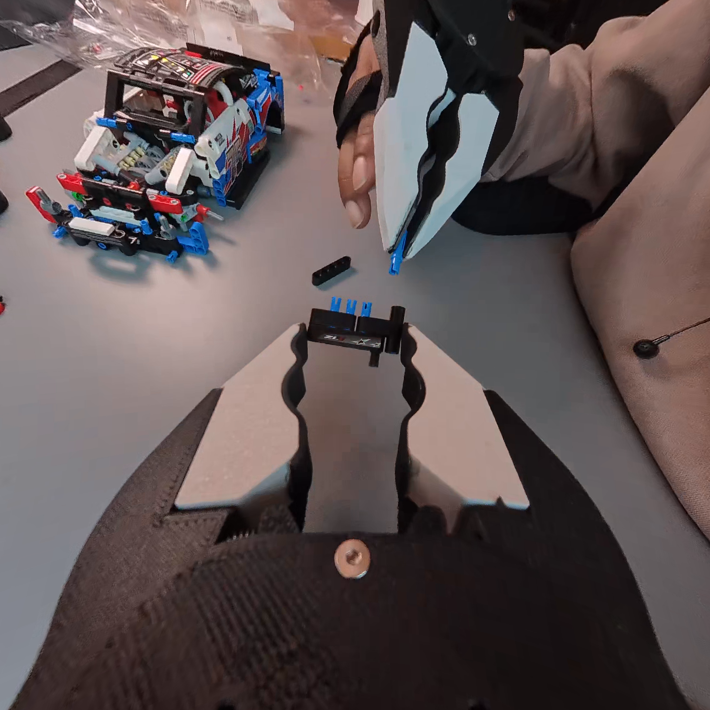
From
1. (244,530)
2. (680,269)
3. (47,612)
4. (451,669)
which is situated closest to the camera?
(451,669)

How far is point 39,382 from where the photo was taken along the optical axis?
0.544ft

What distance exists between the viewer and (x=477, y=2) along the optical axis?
15.2cm

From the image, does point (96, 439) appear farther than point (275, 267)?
No

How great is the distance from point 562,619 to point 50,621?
183 millimetres

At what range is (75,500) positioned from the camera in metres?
0.14

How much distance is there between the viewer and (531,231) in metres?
0.32

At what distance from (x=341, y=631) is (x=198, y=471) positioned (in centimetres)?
4.4

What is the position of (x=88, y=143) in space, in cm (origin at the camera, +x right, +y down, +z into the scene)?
(-19.5, -15.5, 21.8)

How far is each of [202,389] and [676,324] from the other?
301 millimetres

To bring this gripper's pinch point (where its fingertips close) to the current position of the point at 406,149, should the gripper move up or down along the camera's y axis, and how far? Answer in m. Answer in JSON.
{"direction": "up", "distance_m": 0.080}

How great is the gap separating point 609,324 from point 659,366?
4.7cm

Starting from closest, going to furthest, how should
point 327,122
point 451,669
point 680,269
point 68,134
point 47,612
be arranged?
point 451,669 → point 47,612 → point 680,269 → point 68,134 → point 327,122

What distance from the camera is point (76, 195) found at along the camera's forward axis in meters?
0.22

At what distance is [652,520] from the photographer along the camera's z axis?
0.583 feet

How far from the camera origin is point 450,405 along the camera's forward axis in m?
0.09

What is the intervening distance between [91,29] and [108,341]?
43.5cm

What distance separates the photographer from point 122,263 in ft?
0.71

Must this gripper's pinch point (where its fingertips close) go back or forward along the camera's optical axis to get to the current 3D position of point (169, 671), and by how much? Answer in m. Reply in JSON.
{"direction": "back", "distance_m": 0.114}

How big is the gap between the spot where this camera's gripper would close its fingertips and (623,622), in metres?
0.13

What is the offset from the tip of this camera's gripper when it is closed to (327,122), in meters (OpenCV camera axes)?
(-0.035, -0.284, 0.230)

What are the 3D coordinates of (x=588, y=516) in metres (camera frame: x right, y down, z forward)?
(0.047, 0.033, 0.060)

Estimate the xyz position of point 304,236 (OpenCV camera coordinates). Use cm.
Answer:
(-4.5, -10.5, 26.4)

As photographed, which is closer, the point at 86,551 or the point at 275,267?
the point at 86,551

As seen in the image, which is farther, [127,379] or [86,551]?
[127,379]

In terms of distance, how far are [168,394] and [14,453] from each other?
7.0 cm

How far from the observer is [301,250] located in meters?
0.25
